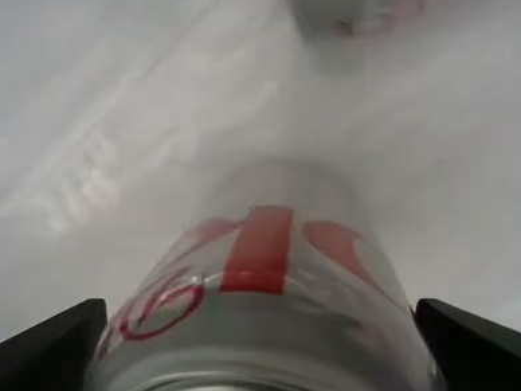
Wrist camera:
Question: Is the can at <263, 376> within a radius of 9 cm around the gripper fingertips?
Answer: yes

